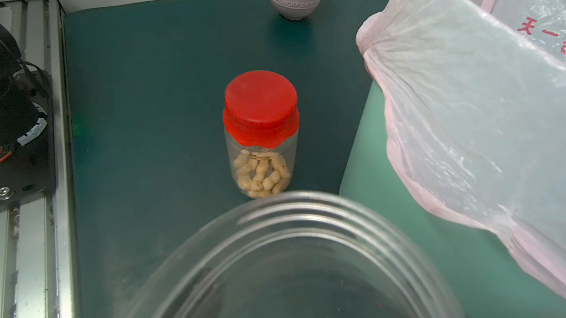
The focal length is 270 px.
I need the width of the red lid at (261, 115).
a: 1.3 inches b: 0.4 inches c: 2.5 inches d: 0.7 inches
c
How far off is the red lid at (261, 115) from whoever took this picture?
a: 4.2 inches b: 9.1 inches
b
